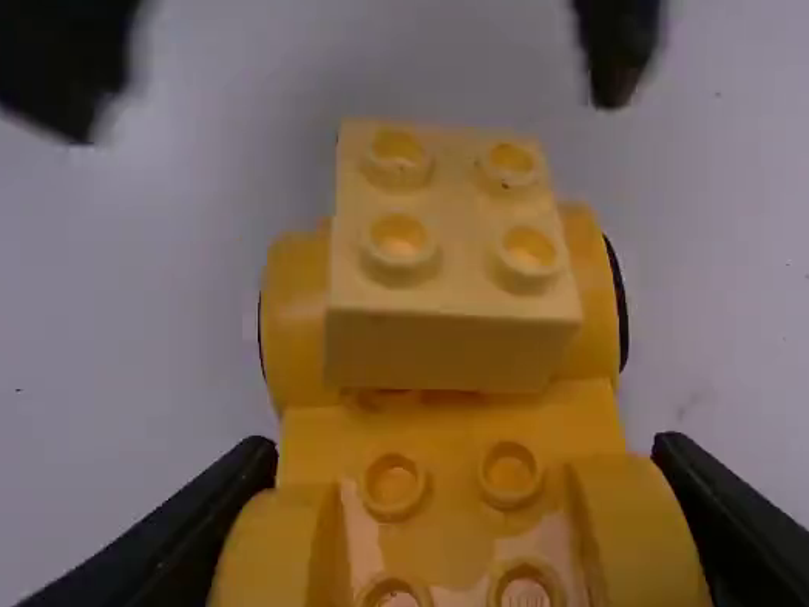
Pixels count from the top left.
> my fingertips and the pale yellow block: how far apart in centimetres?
3.9 centimeters from the fingertips.
